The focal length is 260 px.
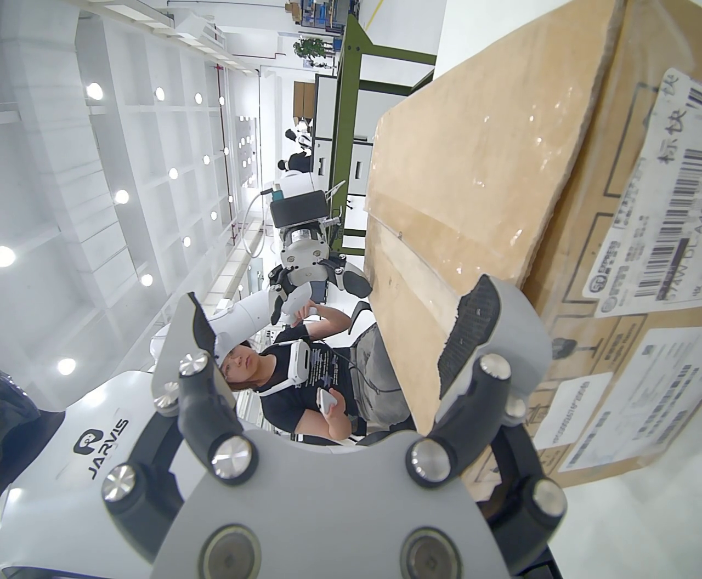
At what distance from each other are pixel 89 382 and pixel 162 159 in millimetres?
4072

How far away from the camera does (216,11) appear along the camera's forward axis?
5.047 metres

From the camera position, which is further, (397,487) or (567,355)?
(567,355)

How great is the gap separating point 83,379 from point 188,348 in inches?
207.84

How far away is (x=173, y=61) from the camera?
16.275 feet

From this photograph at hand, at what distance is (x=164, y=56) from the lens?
4754 mm

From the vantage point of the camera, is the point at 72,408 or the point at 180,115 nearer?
the point at 72,408

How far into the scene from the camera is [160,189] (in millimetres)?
4940

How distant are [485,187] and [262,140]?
24.410 feet

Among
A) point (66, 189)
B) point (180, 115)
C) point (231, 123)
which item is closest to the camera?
point (66, 189)

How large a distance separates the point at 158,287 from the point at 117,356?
1.423 metres

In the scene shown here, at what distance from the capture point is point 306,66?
5.765 m

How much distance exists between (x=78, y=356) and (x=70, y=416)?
4776 mm

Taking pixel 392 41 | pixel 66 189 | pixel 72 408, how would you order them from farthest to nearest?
pixel 66 189 > pixel 392 41 > pixel 72 408

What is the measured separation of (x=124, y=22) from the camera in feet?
12.489

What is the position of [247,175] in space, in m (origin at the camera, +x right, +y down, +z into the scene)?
(-2.414, -2.694, 6.834)

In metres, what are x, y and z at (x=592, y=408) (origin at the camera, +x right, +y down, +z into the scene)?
(0.121, 0.062, 0.112)

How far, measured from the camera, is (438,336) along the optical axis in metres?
0.155

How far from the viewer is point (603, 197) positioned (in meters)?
0.071

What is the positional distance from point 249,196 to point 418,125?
24.219 ft

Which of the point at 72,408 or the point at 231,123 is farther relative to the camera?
the point at 231,123

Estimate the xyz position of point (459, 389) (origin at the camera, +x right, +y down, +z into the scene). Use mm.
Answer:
(34, 31, 71)

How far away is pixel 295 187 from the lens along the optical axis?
32.3 centimetres
